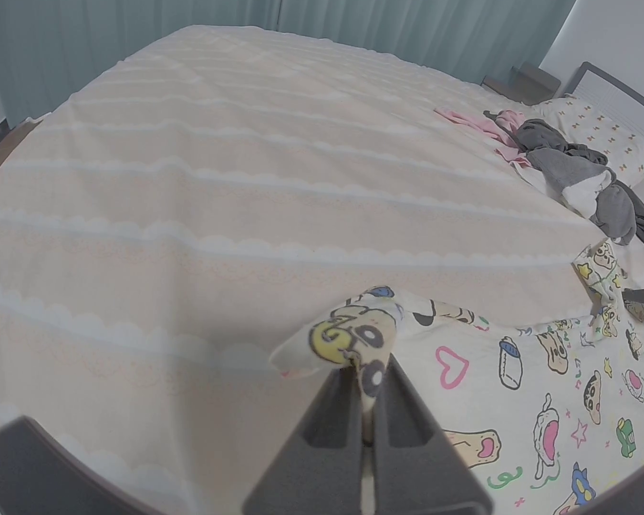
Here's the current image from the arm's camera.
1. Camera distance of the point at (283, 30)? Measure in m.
0.799
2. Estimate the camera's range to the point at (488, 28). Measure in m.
0.801
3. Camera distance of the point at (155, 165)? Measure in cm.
21.2
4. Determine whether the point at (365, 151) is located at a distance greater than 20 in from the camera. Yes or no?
no
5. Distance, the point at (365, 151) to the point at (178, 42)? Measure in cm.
66.9
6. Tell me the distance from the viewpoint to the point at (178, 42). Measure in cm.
48.1
